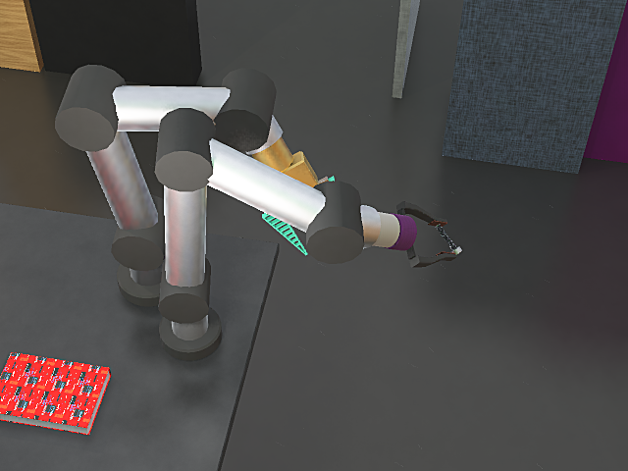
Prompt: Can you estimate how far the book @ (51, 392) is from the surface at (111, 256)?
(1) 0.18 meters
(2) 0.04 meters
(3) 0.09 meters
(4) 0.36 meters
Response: 4

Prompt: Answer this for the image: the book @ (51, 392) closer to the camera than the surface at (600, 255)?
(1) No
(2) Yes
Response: 2

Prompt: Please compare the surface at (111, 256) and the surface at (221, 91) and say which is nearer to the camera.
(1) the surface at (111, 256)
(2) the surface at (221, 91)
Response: 2

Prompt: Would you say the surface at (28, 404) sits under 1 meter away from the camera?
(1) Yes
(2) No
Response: 2

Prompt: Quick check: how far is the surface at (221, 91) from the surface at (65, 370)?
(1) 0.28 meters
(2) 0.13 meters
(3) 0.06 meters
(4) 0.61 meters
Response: 4

